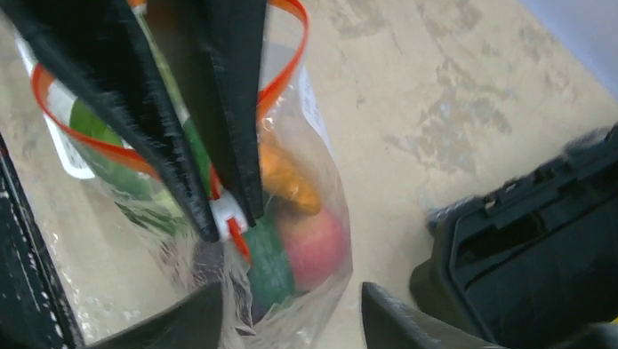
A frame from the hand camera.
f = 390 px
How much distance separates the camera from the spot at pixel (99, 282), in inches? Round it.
14

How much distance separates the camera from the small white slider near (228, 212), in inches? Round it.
5

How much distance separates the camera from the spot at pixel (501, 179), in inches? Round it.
18

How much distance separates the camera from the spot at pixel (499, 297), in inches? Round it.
16

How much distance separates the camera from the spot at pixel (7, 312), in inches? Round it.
13

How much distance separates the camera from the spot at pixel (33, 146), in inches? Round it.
15

